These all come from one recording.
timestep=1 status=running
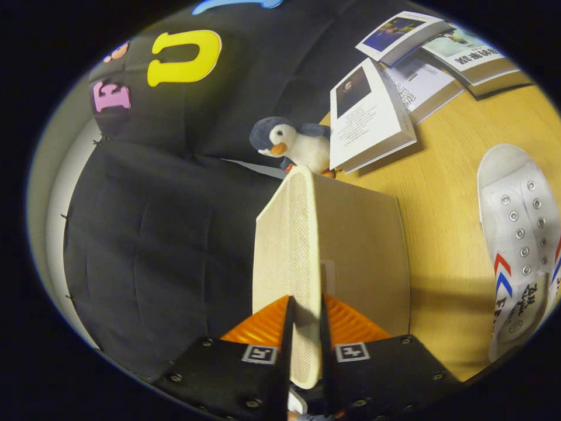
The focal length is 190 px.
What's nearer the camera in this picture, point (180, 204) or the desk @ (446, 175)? the desk @ (446, 175)
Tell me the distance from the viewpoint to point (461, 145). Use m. 0.146 m
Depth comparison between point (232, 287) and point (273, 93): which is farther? point (232, 287)
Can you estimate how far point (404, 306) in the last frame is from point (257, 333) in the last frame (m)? 0.203 m
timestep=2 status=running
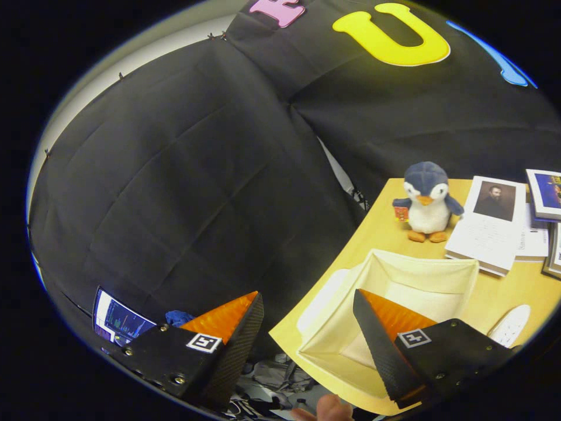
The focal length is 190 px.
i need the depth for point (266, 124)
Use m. 0.826 m
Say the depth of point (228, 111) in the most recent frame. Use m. 0.743 m
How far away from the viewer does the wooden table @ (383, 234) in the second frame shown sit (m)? 0.520 m
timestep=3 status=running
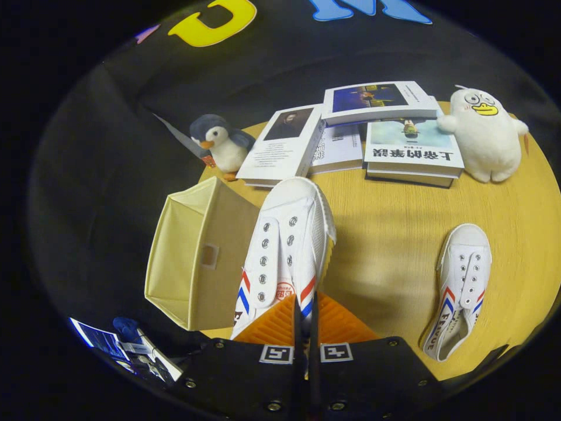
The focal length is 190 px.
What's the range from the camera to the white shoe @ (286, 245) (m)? 0.145 m
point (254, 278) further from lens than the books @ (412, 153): no
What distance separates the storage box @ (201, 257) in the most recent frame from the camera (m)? 0.233 m
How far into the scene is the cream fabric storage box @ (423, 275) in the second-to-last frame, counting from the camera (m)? 0.241 m
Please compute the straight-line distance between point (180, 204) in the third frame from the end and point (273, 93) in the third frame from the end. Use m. 0.739 m
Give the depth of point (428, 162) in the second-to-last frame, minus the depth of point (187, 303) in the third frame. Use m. -0.051 m
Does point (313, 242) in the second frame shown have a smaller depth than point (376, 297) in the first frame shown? no
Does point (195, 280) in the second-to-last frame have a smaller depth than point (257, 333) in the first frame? no
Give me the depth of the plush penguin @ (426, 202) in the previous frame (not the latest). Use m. 0.306 m
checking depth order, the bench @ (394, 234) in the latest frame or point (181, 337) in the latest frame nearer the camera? the bench @ (394, 234) in the latest frame
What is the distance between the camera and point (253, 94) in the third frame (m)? 0.604 m
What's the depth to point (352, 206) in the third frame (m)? 0.335 m
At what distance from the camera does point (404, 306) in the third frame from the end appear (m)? 0.175 m
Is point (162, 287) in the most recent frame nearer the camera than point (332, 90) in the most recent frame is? yes
